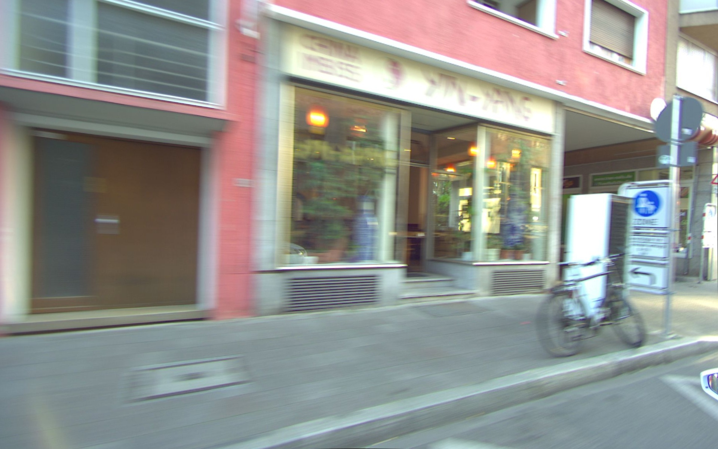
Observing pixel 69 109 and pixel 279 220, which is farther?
pixel 279 220

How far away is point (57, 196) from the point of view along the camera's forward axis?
421cm

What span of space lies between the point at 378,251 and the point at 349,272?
70cm

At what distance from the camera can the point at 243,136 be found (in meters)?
4.85

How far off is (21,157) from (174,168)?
150 cm

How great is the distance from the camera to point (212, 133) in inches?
178

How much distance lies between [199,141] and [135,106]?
86cm

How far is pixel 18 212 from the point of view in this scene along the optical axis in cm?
403

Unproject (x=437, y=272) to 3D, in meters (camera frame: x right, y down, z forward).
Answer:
(1.50, 0.87, 7.29)

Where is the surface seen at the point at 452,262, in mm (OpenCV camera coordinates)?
(1771, 660, 7160)

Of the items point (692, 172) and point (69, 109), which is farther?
point (692, 172)

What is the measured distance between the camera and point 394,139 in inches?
244

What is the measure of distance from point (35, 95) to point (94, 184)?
1079mm

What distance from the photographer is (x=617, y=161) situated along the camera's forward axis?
13.3m

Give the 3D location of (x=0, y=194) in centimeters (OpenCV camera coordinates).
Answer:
(-371, -32, 377)

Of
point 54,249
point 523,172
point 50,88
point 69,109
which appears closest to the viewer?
point 50,88

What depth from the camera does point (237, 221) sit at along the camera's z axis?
4.86 meters

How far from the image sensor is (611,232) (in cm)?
554

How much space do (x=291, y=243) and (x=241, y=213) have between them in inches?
44.5

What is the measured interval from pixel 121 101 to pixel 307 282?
3037 mm

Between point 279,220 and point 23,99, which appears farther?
point 279,220

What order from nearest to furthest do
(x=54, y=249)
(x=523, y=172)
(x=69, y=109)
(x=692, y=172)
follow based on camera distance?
1. (x=69, y=109)
2. (x=54, y=249)
3. (x=523, y=172)
4. (x=692, y=172)

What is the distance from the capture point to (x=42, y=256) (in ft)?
13.8
